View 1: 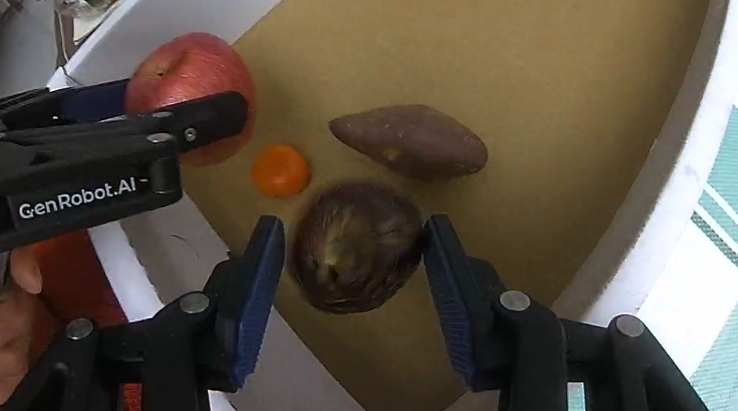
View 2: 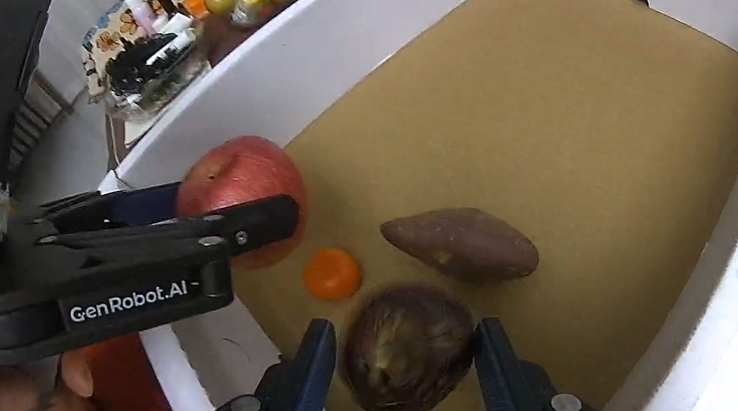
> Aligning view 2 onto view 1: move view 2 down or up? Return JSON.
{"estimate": "up"}
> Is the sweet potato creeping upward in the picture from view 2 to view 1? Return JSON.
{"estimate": "yes"}
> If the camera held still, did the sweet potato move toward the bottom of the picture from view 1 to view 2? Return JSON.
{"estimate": "yes"}
